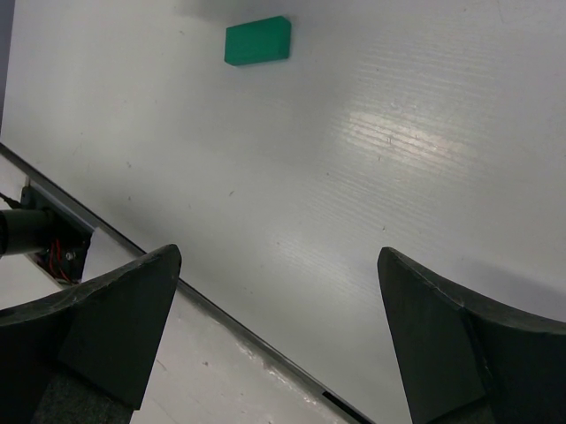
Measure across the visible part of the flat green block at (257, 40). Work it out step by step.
Actual size ≈ 3.2 cm
Endpoints: (255, 21), (260, 62)
Size in the image = √((260 - 255)² + (62 - 21)²) = 41 px
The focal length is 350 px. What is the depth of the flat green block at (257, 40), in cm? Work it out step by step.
Distance from the camera = focal length · actual size / size in the image = 350 · 3.2 / 41 = 27.3 cm
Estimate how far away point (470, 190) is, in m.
0.215
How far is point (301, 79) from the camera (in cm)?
27.8
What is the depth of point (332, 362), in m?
0.270
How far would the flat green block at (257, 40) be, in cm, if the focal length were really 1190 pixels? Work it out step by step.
Distance from the camera = focal length · actual size / size in the image = 1190 · 3.2 / 41 = 92.9 cm
